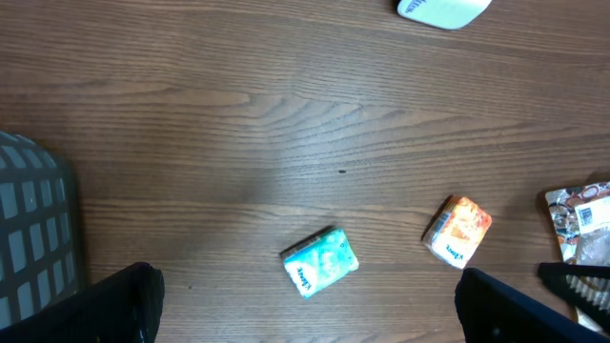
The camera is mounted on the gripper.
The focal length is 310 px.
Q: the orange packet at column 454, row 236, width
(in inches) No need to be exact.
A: I'd put it at 2 in.
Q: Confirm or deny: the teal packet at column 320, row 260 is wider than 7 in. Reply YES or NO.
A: NO
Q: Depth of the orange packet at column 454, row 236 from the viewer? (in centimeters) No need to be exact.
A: About 37 cm.
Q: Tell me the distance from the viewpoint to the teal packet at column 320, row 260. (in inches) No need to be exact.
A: Its depth is about 13 in.
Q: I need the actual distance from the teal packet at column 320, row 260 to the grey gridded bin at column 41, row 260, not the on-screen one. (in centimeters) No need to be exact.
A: Roughly 24 cm.
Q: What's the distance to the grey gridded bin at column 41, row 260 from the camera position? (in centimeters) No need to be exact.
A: 23 cm, roughly.
